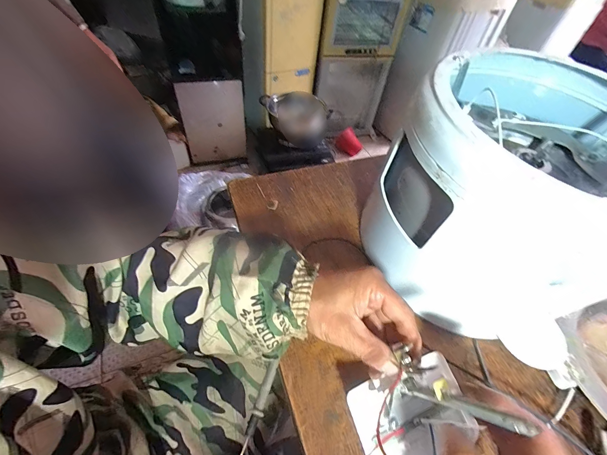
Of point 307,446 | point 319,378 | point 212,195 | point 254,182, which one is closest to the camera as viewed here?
point 307,446

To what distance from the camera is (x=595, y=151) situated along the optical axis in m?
0.313

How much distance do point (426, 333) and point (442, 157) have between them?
20.8 centimetres

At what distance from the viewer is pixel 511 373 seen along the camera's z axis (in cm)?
31.8

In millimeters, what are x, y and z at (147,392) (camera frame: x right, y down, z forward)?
(-258, 274, 485)

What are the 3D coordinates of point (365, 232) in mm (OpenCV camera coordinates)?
(83, 7, 388)

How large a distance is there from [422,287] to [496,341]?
0.388ft

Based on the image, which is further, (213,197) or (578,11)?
(578,11)

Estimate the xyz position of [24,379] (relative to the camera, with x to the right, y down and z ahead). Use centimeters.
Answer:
(-21.9, 11.9, 22.9)

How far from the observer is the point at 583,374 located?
1.010ft

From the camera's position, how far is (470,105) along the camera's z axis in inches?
12.72

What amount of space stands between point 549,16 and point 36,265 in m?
2.480

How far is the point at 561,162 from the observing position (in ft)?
1.063

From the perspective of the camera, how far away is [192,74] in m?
1.152

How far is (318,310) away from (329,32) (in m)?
1.502

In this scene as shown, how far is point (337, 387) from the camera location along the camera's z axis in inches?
11.50

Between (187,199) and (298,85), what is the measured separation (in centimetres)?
82.4

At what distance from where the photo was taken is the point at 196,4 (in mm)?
922

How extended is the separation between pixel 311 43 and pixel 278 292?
137.6cm

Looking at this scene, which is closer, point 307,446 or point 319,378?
point 307,446

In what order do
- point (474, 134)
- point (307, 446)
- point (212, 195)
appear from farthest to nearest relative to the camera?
point (212, 195)
point (307, 446)
point (474, 134)

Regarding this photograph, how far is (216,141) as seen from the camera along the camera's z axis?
1444 mm
